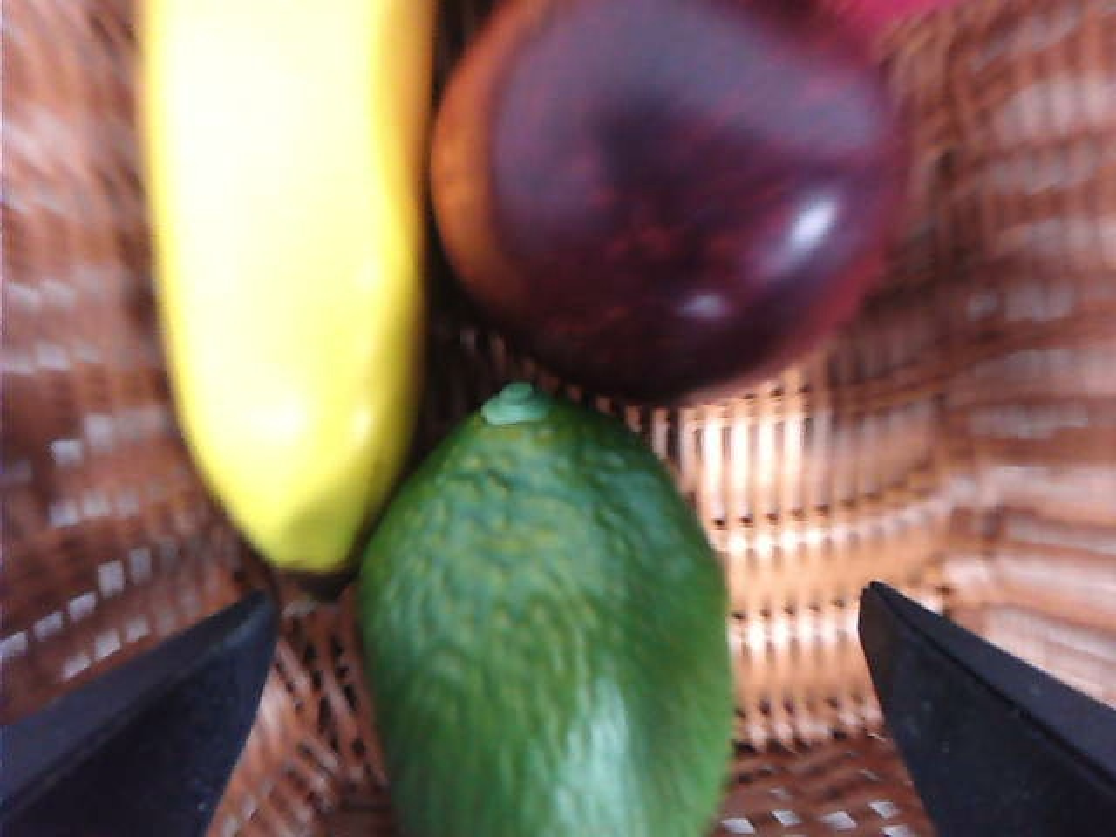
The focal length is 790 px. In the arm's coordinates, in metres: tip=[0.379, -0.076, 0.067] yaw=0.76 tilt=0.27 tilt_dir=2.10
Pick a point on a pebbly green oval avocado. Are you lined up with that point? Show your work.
Pebbly green oval avocado: pixel (544, 618)
Going straight down, the gripper lands at: (577, 609)
Error right in the image ≈ -0.006 m
Error up in the image ≈ 0.006 m
Image right, in the arm's axes = (cos(yaw), sin(yaw)) = (cos(0.76), sin(0.76)) = (0.725, 0.689)
Image up, in the arm's axes = (-sin(yaw), cos(yaw)) = (-0.689, 0.725)
Move = error right × image right + error up × image up = -0.006 × (0.725, 0.689) + 0.006 × (-0.689, 0.725) = (-0.008, 0.000) m
Goal = tip + move = (0.379, -0.076) + (-0.008, 0.000) = (0.371, -0.076) m
Length of the move = √((-0.008)² + 0.000²) = 0.008 m
Lined up (within 0.02 m)? 0.008 < 0.02, so yes
